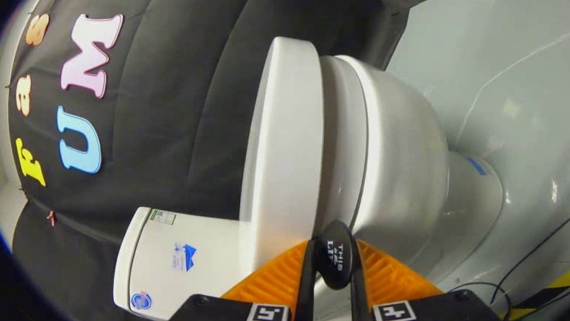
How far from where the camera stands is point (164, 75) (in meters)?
0.68

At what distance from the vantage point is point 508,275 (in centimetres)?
17.3

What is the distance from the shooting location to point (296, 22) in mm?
637

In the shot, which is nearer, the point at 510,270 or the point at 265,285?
the point at 265,285

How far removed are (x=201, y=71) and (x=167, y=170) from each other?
443 millimetres

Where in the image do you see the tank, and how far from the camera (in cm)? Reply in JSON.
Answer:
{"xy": [179, 260], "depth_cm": 37.9}

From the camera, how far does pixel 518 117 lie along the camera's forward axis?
22.3 centimetres

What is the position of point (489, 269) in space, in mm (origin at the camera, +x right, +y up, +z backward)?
(270, -187, -210)

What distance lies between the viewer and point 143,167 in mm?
849

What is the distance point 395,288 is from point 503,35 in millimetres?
489

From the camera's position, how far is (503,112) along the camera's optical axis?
0.25 m

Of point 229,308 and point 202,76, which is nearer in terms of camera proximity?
point 229,308

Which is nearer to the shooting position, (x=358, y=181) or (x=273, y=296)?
(x=273, y=296)

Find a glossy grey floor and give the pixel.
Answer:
(539, 114)

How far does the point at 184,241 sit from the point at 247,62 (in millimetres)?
595

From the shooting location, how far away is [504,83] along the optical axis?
24.8 cm

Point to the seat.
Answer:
(342, 143)

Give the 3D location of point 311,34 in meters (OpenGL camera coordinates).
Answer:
(0.067, 0.457, -0.662)

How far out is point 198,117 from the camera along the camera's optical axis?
0.77m

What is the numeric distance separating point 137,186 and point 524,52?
4.184 feet
